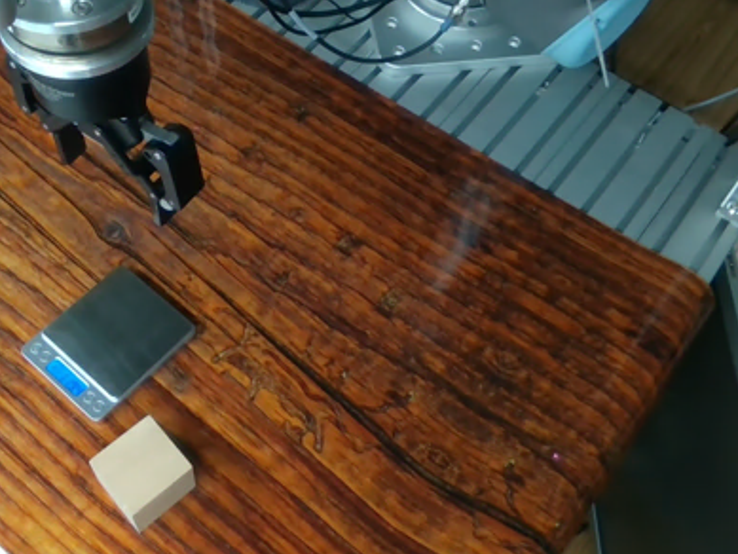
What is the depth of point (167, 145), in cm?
53.9
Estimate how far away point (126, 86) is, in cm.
52.0
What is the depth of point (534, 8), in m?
0.88
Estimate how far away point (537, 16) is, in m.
0.88
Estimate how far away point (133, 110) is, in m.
0.54
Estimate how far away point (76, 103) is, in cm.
51.6
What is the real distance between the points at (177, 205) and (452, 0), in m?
0.55
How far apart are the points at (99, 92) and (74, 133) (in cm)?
13.9
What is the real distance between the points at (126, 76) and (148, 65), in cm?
2.7
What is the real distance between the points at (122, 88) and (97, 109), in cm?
2.0
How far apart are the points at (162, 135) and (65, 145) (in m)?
0.13
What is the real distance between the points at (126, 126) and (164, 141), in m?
0.03
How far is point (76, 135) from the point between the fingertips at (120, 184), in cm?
4.8
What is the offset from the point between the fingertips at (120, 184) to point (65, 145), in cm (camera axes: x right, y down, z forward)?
-3.9, -2.8, -0.7
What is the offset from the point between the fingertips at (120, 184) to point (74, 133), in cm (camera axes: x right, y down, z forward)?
-3.2, -3.7, -0.5
